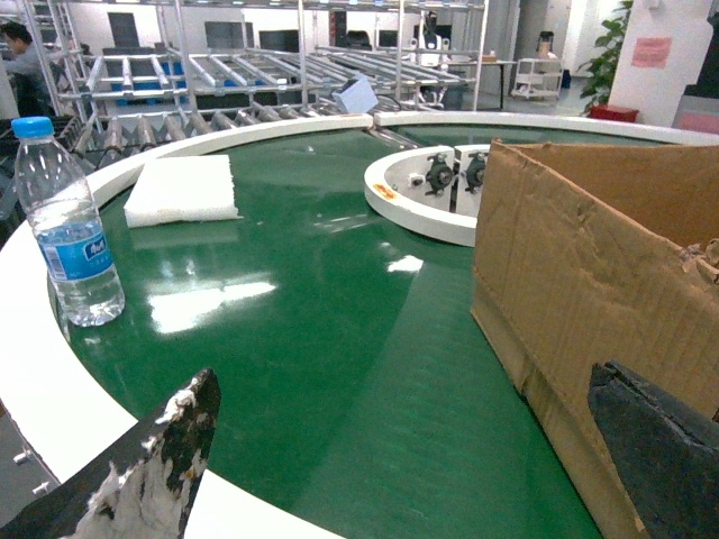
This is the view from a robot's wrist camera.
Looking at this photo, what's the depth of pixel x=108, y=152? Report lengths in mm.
roughly 1363 mm
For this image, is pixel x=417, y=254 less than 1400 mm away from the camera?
yes
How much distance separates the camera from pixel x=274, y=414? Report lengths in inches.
roughly 15.3 in
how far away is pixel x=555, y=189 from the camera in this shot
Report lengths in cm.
roughly 32.6 cm
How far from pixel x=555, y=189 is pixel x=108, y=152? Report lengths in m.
roughly 1.425 m
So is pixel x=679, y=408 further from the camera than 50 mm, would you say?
yes
